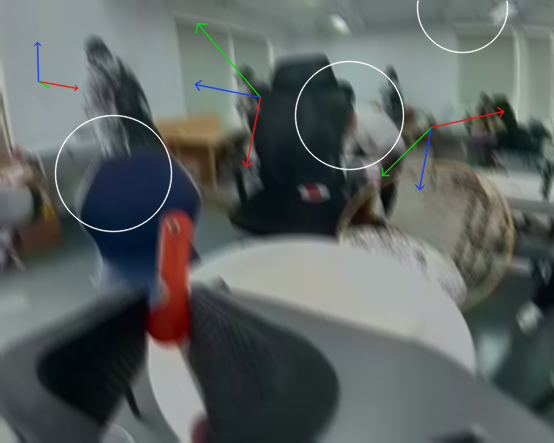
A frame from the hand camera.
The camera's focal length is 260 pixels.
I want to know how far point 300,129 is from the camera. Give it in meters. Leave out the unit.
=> 1.38
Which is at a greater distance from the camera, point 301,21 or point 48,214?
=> point 301,21
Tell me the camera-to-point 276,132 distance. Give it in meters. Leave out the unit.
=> 1.42
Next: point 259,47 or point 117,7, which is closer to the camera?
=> point 117,7
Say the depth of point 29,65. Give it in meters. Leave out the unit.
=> 1.33
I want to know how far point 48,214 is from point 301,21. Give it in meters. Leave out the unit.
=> 5.88
